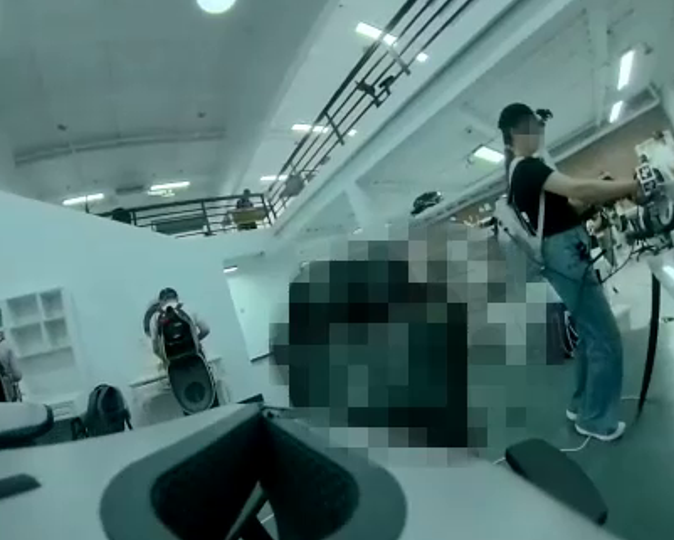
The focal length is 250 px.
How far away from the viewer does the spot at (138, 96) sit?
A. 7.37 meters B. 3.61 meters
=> B
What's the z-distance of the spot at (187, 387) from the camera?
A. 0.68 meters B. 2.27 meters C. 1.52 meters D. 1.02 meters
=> C
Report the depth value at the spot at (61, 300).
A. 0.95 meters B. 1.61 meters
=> B
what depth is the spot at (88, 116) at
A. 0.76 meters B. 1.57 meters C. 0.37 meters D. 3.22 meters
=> D
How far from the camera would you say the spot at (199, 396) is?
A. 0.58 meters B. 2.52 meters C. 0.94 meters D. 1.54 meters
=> D
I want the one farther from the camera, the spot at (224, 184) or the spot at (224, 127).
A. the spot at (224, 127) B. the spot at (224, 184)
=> B
